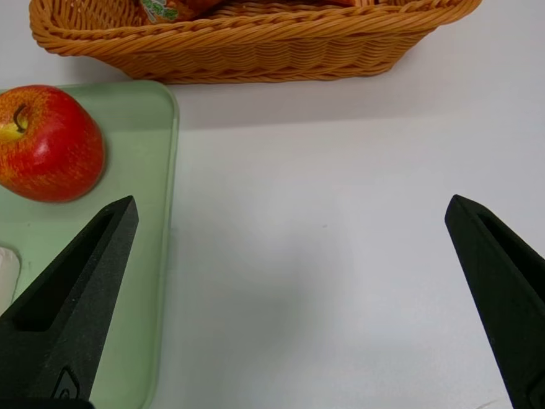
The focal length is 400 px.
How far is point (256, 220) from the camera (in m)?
0.29
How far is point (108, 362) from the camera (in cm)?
26.9
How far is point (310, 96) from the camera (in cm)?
32.5
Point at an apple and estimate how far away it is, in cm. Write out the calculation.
Location: (38, 141)
Edges: (11, 191), (71, 96)
Size in the image = √((71 − 11)² + (191 − 96)²) = 112 px
True size ≈ 7.4 cm
Depth = focal length × true size / size in the image = 400 × 7.4 / 112 = 26.4 cm
